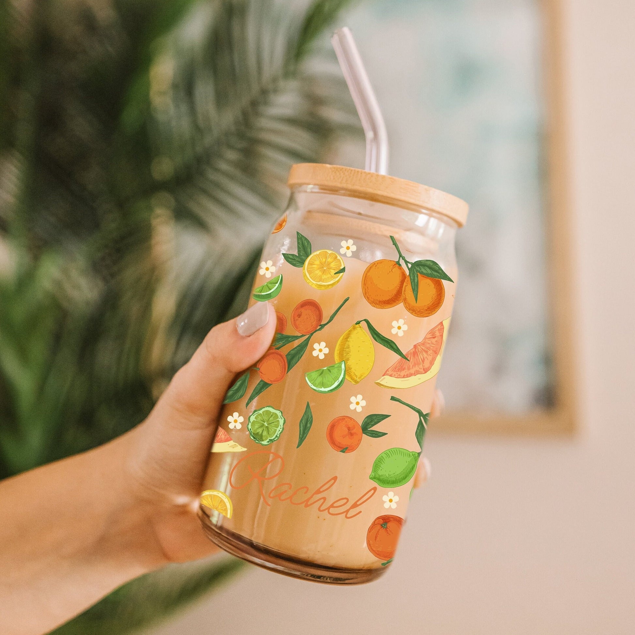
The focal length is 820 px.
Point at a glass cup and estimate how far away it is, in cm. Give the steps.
Position in the image: (335, 376)
Edge pixels: (287, 573), (386, 176)
Size in the image = √((386 - 287)² + (573 - 176)²) = 409 px
Physical size ≈ 14.1 cm
Depth = focal length · physical size / size in the image = 820 · 14.1 / 409 = 28.3 cm
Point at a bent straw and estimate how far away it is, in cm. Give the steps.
Position in the image: (363, 100)
Edge pixels: (341, 29), (385, 173)
Size in the image = √((385 - 341)² + (173 - 29)²) = 151 px
Physical size ≈ 5.7 cm
Depth = focal length · physical size / size in the image = 820 · 5.7 / 151 = 31.0 cm
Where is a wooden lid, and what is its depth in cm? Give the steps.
Position in the image: (378, 187)
Edge pixels: (291, 168), (467, 208)
Size in the image = √((467 - 291)² + (208 - 168)²) = 180 px
Physical size ≈ 6.2 cm
Depth = focal length · physical size / size in the image = 820 · 6.2 / 180 = 28.2 cm
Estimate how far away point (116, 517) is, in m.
0.383
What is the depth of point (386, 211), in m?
0.283
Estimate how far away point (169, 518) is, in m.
0.395
